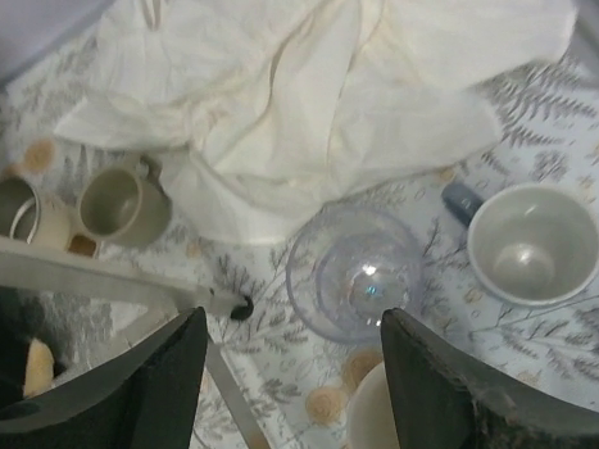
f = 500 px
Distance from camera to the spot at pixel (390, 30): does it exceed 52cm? No.
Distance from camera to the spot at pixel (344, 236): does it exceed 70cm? No.
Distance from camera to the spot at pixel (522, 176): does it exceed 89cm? No.
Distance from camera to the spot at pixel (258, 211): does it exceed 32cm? Yes.
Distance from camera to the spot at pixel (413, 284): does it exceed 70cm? No.
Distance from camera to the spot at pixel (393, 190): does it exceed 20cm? Yes.
